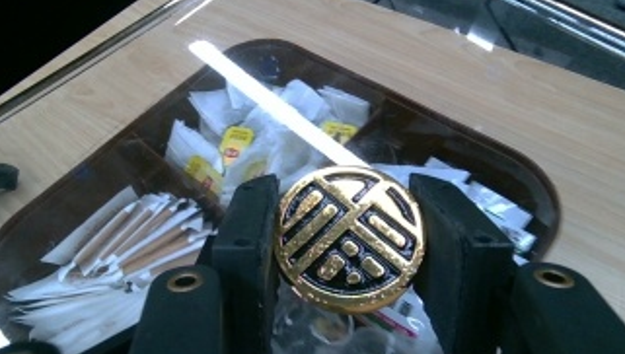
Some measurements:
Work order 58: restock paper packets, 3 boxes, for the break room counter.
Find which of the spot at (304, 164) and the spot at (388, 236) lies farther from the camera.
The spot at (304, 164)
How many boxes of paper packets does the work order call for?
The work order calls for 3 boxes of paper packets.
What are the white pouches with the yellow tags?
Tea bags
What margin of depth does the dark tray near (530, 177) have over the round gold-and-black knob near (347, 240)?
14.1 cm
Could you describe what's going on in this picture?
A black gripper holds a round gold-and-black piece with a raised pattern. Below it, a dark brown divided tray holds tea bags with yellow tags, paper packets and other small items. The tray sits on a light wood-grain surface.
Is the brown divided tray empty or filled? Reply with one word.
Filled
